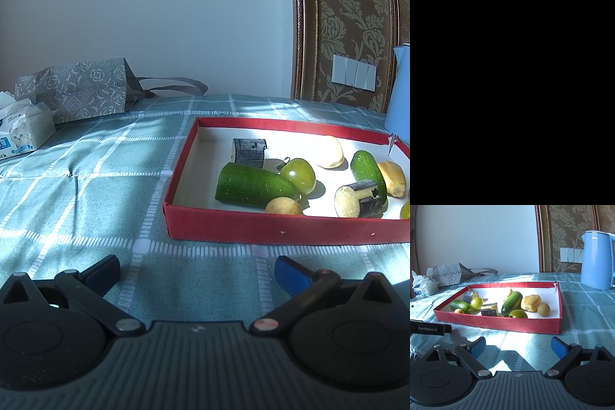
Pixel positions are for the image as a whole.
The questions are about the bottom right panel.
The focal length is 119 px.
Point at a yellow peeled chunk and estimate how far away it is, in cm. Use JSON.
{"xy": [531, 302], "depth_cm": 26.1}
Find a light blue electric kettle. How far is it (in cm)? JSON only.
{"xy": [598, 260], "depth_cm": 34.4}
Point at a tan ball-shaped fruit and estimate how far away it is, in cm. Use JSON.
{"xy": [543, 308], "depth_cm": 24.0}
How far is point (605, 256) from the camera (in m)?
0.32
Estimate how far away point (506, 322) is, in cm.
20.5
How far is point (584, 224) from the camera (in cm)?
49.7
